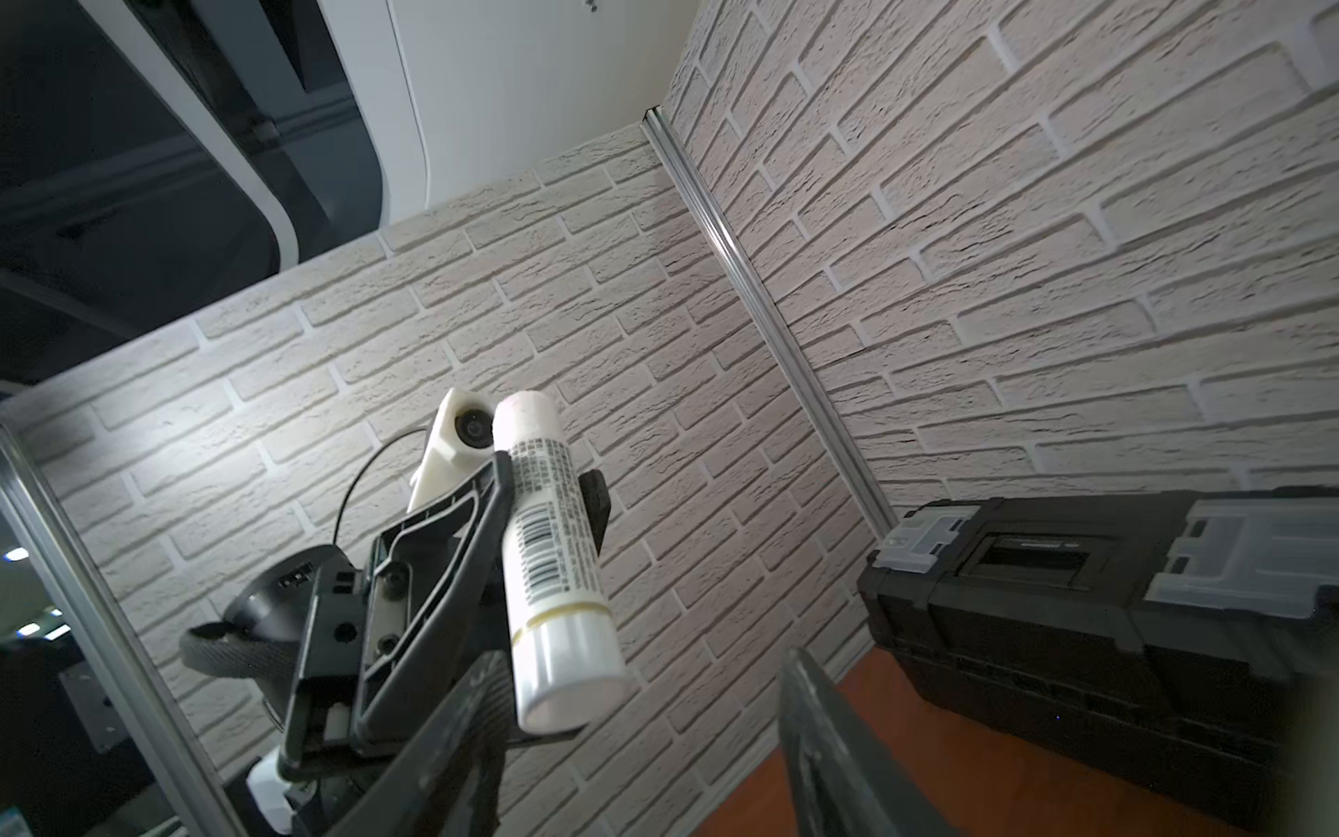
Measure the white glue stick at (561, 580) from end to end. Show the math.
Physical size ~ 9.8 cm
Opposite edges: (542, 393), (576, 727)
Size in pixels = sqrt((576 - 542)**2 + (727 - 393)**2) = 336 px
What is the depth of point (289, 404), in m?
0.676
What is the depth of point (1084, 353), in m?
0.516
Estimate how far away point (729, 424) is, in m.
0.871
